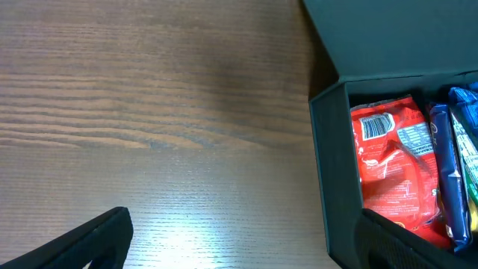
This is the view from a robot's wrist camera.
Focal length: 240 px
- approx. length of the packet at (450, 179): 13 cm
